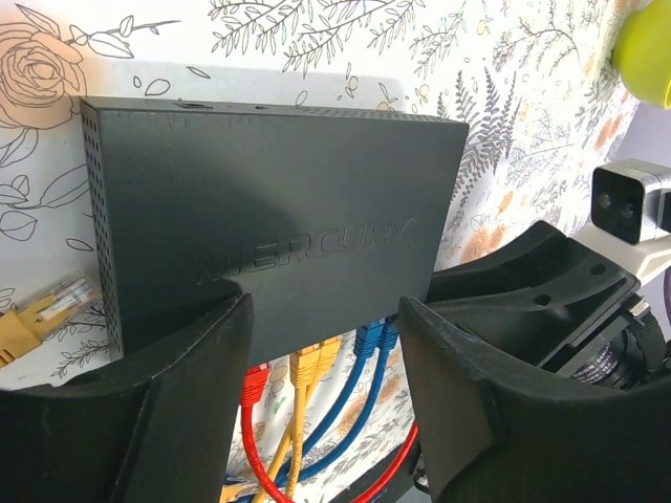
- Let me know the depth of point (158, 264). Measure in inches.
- Close to 5 inches.
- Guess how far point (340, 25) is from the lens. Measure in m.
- 0.17 meters or so.
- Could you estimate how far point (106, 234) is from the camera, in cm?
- Estimated at 11 centimeters.
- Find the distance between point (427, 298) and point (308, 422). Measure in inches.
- About 5 inches, straight-line.
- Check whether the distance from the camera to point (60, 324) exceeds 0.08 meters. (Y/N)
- Y
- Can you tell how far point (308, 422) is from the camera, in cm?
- Close to 29 centimeters.
